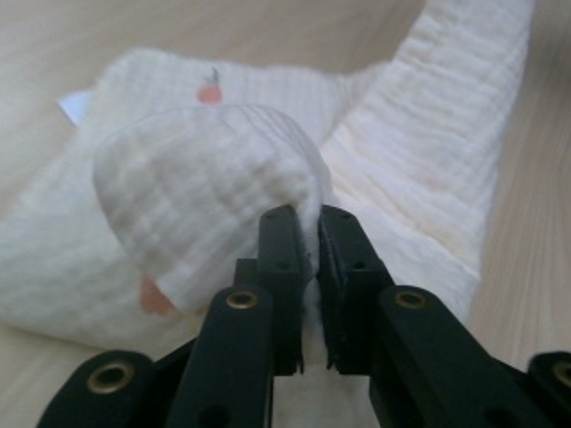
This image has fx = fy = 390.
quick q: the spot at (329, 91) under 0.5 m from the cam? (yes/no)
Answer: yes
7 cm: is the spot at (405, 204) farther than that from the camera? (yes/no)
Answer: yes
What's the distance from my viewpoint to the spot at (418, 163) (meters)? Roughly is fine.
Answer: 0.17 m
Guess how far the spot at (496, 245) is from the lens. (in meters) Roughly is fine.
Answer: 0.18 m
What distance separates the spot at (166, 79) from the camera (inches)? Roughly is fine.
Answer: 9 in
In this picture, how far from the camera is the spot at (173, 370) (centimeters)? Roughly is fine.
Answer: 6 cm
